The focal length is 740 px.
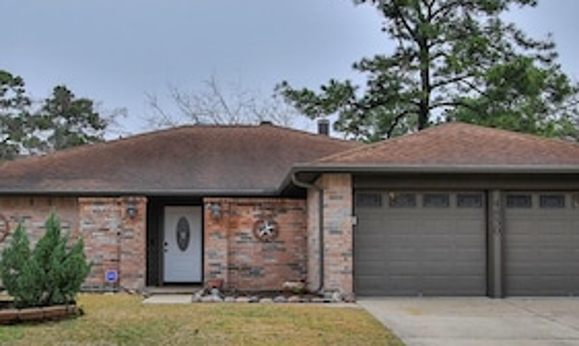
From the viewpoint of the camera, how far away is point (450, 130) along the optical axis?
662 inches

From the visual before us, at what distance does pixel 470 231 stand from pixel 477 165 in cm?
136

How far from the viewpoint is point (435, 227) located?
1442cm

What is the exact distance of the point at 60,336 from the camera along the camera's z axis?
344 inches

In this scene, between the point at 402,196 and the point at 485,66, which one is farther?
the point at 485,66

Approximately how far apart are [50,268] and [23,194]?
7.12 m

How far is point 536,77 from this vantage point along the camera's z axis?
956 inches

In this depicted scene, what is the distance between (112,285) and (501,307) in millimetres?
8393

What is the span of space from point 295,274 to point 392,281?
299 centimetres

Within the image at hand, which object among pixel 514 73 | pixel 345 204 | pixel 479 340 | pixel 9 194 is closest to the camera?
pixel 479 340

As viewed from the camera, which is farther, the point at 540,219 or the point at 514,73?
the point at 514,73

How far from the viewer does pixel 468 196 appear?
14509 mm

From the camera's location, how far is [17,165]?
1837cm

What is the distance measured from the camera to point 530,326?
420 inches

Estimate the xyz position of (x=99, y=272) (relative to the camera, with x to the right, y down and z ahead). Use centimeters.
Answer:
(-427, 226, 1646)

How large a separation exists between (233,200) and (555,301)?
6990mm

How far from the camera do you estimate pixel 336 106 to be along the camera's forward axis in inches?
1042

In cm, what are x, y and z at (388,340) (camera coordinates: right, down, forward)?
(121, 207, 912)

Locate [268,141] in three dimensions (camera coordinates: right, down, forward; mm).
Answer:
(-594, -884, 20961)

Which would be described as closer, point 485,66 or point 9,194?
point 9,194

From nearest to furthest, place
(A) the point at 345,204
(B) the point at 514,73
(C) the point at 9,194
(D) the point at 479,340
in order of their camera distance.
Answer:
(D) the point at 479,340, (A) the point at 345,204, (C) the point at 9,194, (B) the point at 514,73

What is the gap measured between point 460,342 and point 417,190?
554 centimetres

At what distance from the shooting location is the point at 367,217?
14.3 meters
